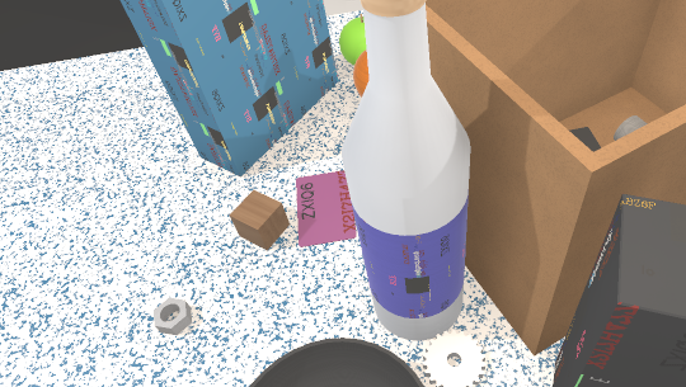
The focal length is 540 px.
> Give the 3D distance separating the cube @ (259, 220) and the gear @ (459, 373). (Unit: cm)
about 21.6cm
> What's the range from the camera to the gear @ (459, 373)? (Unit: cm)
about 40.5cm
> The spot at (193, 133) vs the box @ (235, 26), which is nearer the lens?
the box @ (235, 26)
